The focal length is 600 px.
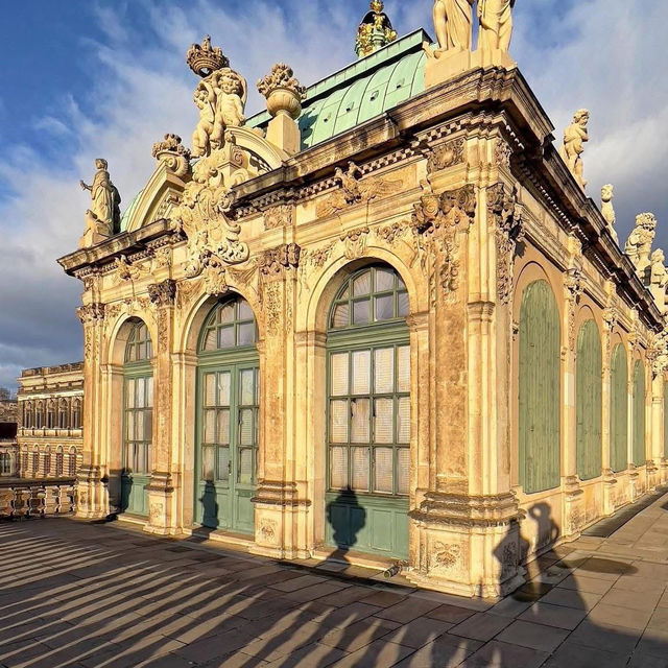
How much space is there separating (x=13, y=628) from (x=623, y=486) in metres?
15.9

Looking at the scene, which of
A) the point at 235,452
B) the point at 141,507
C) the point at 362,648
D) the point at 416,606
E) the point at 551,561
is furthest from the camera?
the point at 141,507

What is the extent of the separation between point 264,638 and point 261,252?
6.81 meters

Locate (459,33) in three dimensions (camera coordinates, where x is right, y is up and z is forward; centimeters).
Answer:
(185, 441, 888)

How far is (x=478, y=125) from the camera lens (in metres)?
8.31

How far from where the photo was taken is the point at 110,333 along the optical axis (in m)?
15.3

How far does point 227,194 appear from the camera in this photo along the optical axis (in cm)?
1153

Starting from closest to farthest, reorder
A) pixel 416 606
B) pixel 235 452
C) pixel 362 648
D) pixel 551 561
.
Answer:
pixel 362 648, pixel 416 606, pixel 551 561, pixel 235 452

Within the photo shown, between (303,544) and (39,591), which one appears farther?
(303,544)

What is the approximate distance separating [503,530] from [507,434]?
1329 millimetres

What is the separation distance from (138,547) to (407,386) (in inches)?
231

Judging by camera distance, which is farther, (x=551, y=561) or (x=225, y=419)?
(x=225, y=419)

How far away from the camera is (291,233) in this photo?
422 inches

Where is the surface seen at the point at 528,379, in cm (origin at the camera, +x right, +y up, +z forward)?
(316, -74, 983)

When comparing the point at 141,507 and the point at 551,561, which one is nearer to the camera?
the point at 551,561

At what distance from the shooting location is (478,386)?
8023mm

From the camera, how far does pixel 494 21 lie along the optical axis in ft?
28.7

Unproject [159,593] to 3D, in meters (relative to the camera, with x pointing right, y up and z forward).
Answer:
(-2.29, -3.39, 7.91)

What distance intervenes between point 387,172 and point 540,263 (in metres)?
3.24

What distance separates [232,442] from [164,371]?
235cm

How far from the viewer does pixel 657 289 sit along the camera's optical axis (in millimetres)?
25031

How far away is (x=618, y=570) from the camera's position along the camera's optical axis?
30.0 feet

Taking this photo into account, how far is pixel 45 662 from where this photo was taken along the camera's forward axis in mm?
5645
